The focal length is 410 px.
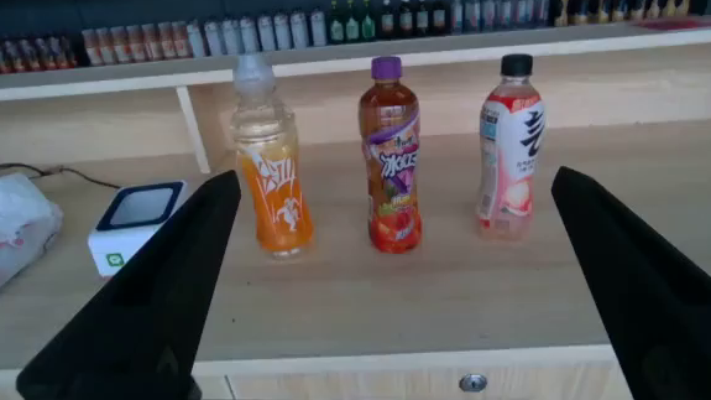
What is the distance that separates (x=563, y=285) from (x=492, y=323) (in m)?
0.09

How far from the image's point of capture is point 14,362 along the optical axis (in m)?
0.38

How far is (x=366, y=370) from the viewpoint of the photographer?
1.160ft

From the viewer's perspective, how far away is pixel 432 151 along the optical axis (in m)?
0.63

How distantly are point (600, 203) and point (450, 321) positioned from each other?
0.939 feet

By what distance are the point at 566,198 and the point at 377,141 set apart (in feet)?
0.90

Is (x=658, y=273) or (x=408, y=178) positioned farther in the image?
(x=408, y=178)

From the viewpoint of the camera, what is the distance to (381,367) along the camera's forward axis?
13.80 inches

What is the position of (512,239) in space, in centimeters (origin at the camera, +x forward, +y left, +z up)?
(44.1, -17.5, -4.5)

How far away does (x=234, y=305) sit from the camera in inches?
15.94

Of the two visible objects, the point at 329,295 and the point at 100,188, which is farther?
the point at 100,188

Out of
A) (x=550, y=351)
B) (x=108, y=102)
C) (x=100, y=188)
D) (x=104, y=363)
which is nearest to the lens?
(x=104, y=363)

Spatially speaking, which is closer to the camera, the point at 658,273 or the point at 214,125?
the point at 658,273

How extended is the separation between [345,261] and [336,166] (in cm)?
21.4

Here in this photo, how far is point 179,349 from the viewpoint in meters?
0.08

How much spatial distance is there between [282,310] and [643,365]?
349 mm

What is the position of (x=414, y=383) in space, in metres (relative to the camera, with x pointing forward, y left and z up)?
(0.366, -0.055, -0.168)

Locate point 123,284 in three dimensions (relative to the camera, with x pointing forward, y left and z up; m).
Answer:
(0.080, 0.045, -0.017)

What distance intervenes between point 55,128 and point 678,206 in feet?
3.43

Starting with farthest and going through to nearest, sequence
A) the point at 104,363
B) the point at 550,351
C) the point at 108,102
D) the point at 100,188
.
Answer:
the point at 108,102 → the point at 100,188 → the point at 550,351 → the point at 104,363

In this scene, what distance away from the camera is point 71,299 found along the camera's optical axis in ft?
1.44

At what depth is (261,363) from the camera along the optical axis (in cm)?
35.4

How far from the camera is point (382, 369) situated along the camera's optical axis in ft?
1.16
